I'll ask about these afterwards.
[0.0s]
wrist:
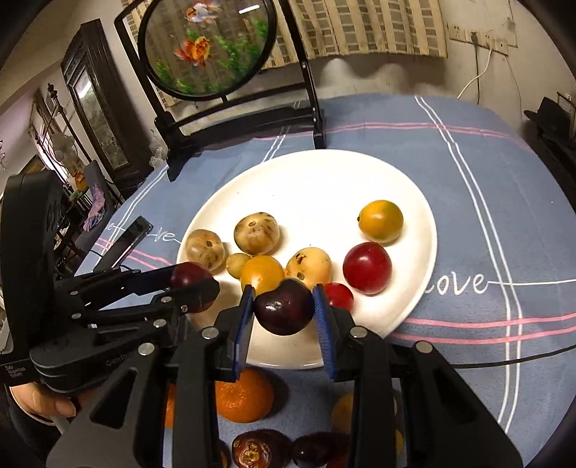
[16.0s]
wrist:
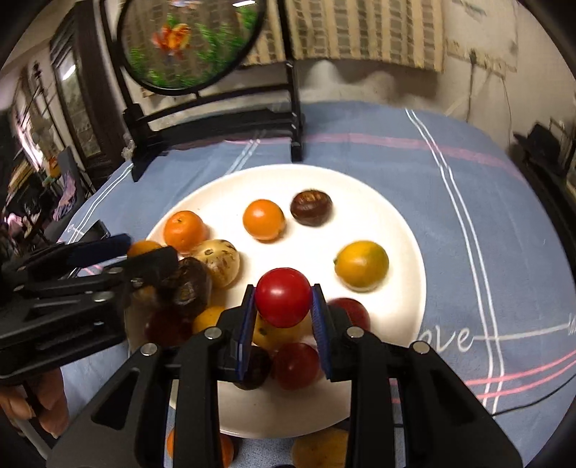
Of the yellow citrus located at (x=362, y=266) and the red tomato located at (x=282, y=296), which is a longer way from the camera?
yellow citrus

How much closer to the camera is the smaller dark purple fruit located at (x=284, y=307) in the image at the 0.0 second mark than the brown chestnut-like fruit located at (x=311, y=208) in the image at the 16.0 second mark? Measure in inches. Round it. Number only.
4

